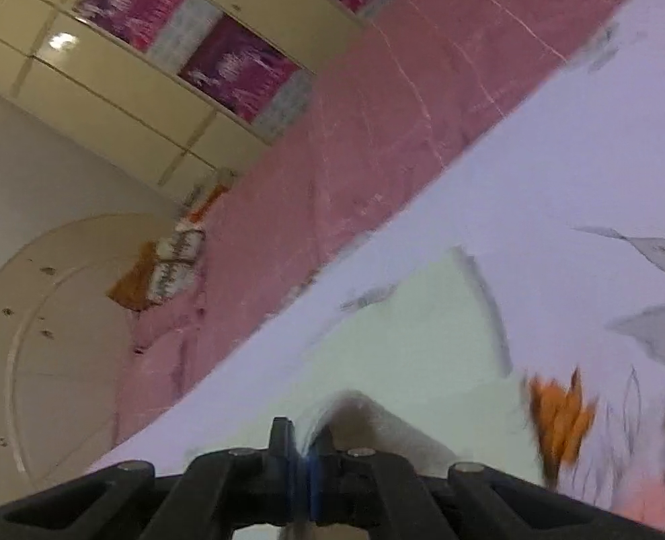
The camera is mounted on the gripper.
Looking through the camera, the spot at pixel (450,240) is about 28.9 cm away.
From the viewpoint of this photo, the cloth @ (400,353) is 27.1 cm away.
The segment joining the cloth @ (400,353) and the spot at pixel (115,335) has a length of 165.1 cm.
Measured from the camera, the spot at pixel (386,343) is 28.3 cm away.
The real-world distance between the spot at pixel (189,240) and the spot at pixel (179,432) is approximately 155.1 cm.
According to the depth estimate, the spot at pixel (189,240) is 190.6 cm from the camera.
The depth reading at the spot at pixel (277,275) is 121.1 cm.
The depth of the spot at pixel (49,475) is 120.9 cm.
